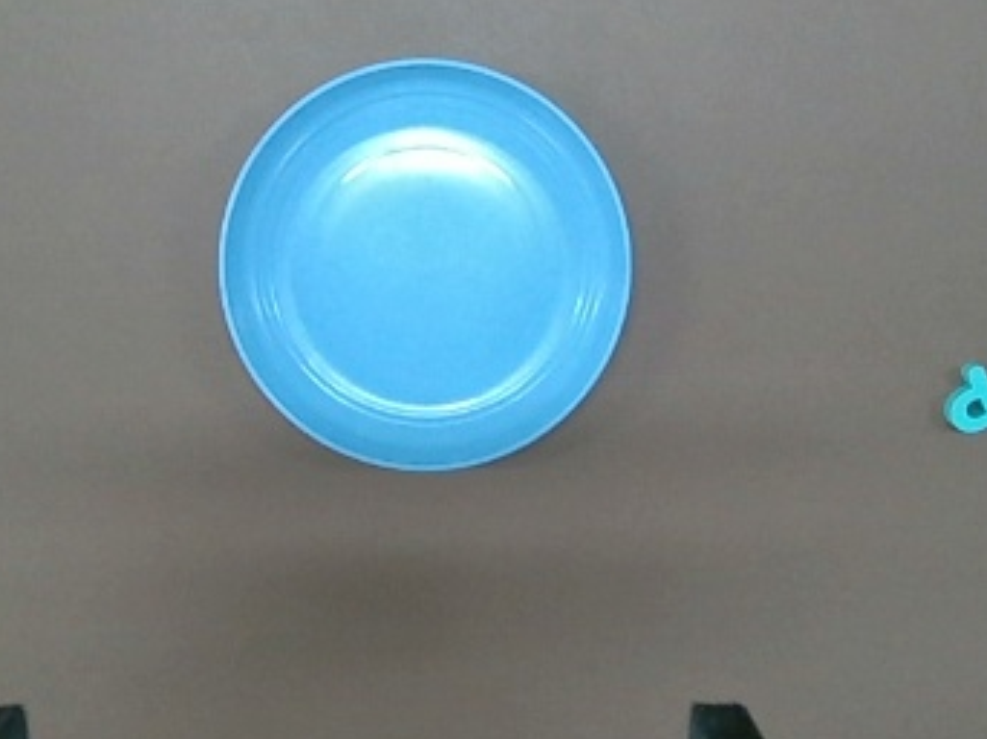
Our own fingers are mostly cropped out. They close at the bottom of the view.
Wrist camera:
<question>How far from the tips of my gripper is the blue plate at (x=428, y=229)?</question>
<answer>15.7 inches.</answer>
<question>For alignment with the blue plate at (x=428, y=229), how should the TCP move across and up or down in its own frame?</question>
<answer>Right: 0.3 inches; up: 2.6 inches.</answer>
